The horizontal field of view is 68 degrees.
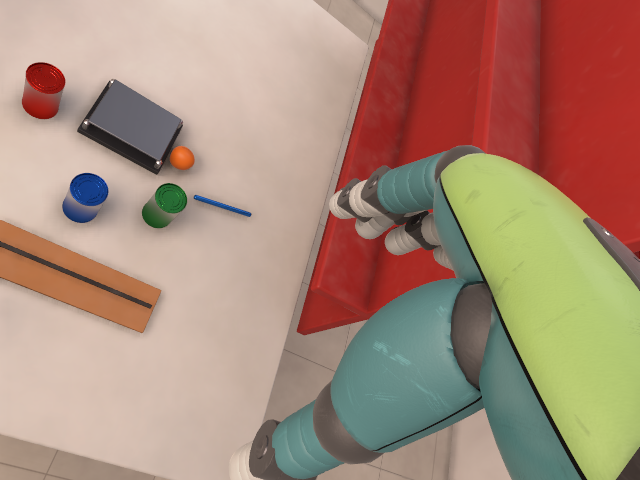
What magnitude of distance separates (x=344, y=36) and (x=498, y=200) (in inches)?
60.38

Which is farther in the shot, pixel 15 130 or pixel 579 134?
pixel 15 130

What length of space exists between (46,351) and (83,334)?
62mm

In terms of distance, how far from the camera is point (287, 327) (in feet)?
3.53

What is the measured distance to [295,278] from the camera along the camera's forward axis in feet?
3.70

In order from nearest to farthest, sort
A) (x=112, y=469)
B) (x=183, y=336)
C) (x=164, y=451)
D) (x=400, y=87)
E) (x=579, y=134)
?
(x=579, y=134) < (x=164, y=451) < (x=183, y=336) < (x=400, y=87) < (x=112, y=469)

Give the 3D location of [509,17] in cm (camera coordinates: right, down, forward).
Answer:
(31.9, -37.5, 79.9)

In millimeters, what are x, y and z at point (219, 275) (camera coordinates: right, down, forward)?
(-216, 76, 1020)

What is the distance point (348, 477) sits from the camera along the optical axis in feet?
6.13

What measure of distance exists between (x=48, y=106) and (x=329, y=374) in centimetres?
145.4

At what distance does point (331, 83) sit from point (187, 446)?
103.4cm

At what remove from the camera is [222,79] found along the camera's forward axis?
1179 millimetres

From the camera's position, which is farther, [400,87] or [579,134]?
[400,87]

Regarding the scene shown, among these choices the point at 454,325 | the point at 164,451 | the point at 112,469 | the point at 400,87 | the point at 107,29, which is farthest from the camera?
the point at 112,469

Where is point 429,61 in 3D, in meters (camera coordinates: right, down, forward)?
(0.272, -0.444, 1.178)

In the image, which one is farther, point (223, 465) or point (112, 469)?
point (112, 469)

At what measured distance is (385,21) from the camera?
1.23 meters

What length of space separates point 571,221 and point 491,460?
224.6 cm

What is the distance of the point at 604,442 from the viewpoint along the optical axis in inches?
2.60

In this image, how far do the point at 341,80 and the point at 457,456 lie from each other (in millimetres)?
1739

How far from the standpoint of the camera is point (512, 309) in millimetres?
87

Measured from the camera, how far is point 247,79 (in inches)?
48.23

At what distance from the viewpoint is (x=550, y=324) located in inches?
3.14
